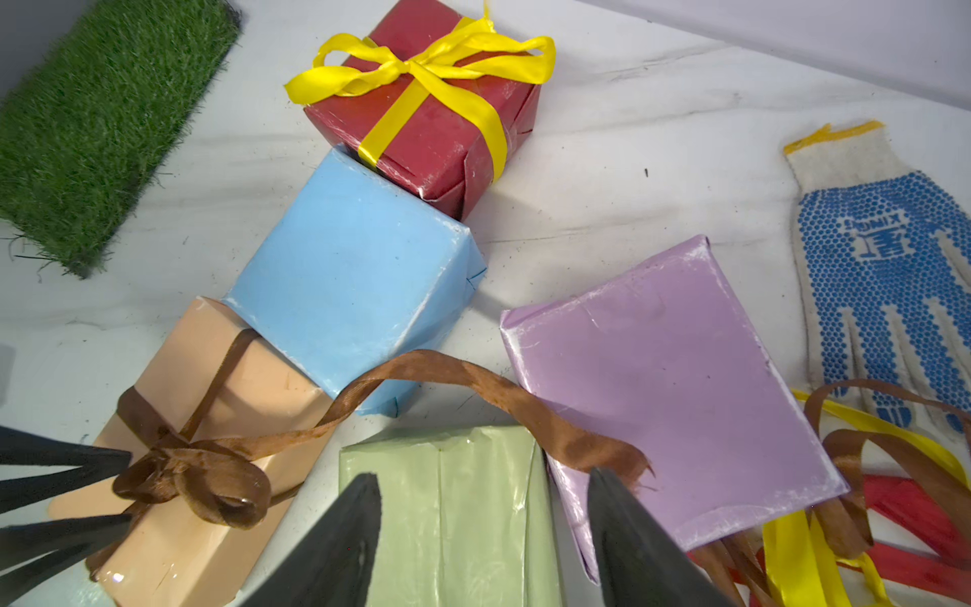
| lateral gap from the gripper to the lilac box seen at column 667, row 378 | Right 102mm. |
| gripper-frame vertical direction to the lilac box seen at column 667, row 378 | Down. |
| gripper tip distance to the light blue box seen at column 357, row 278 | 165mm. |
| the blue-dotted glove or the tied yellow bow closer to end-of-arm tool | The tied yellow bow. |
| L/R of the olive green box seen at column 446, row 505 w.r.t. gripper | Left. |
